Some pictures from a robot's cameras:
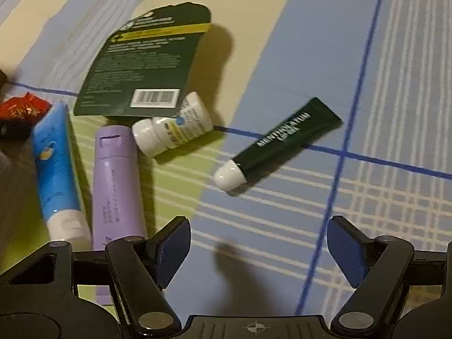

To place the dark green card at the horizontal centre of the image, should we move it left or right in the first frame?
right
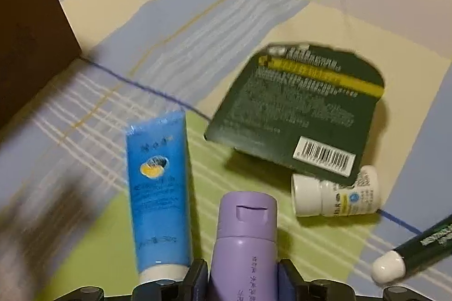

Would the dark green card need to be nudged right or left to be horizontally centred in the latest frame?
left
